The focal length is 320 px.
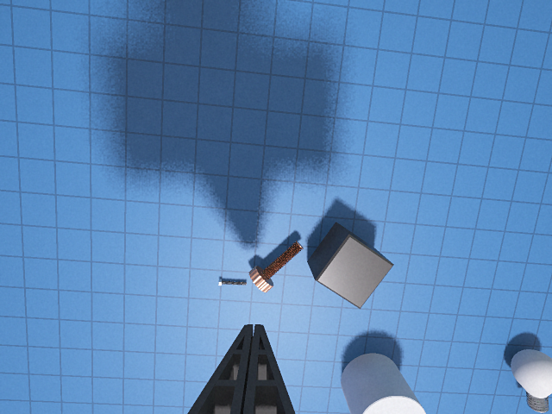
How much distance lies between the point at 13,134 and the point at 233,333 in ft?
0.67

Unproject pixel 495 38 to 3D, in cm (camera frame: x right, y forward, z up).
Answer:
(14.9, 21.5, 11.4)

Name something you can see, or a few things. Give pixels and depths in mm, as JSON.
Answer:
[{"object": "bulb", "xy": [534, 377], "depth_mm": 235}, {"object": "cylinder", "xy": [377, 387], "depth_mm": 218}, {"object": "block", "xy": [348, 266], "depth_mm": 200}, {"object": "bolt", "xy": [265, 275], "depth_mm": 224}]

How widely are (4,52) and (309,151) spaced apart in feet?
0.67

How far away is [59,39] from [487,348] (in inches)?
15.16

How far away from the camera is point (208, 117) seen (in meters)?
0.21

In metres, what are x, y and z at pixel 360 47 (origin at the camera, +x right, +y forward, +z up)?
(0.057, 0.211, 0.107)

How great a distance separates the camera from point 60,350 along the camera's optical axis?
0.24m

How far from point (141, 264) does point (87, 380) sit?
4.13 inches

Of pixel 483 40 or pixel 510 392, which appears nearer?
pixel 483 40

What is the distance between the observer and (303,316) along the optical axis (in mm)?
244

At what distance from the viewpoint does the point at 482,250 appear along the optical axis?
0.795ft

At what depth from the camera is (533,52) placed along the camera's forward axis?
218 mm

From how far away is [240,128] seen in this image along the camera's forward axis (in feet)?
0.71

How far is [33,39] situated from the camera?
0.20m

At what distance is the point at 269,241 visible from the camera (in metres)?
0.23

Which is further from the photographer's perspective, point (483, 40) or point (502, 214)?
point (502, 214)

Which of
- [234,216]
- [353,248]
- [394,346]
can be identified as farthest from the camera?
[394,346]
